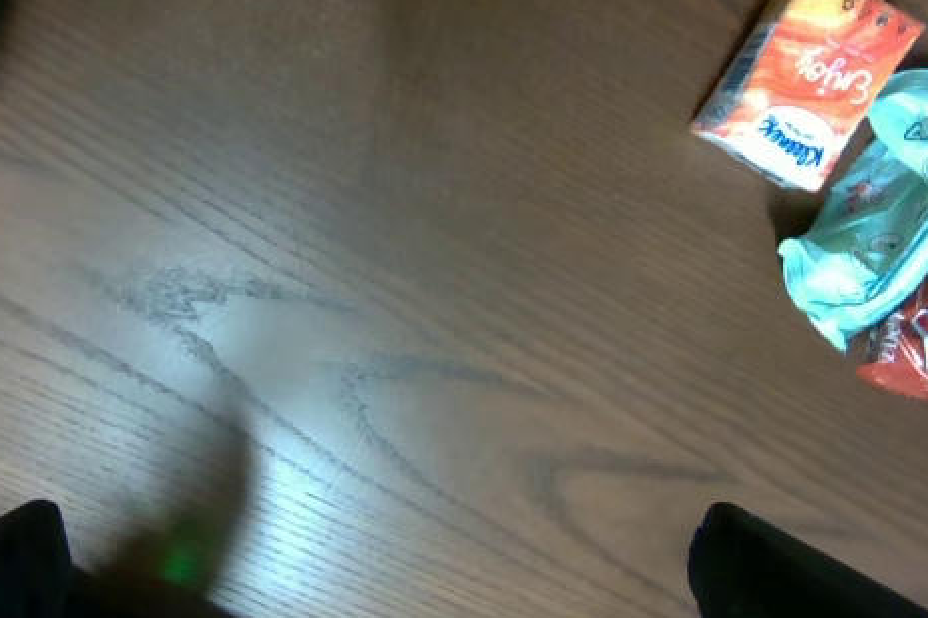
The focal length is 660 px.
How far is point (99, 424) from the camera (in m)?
0.322
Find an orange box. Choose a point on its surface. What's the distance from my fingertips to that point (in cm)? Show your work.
Where the fingertips would meet: pixel (371, 538), depth ≈ 9.5 cm
Orange box: pixel (830, 39), depth ≈ 25.2 cm
Forward = object depth - fingertip depth = 25.2 - 9.5 = 15.7 cm
Right of the fingertips ≈ 17.8 cm
Down from the fingertips ≈ -13.8 cm
Distance = √(forward² + right² + down²) = √(15.7² + 17.8² + (-13.8)²) = 27.5 cm
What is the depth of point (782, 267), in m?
0.308
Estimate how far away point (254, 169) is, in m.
0.289
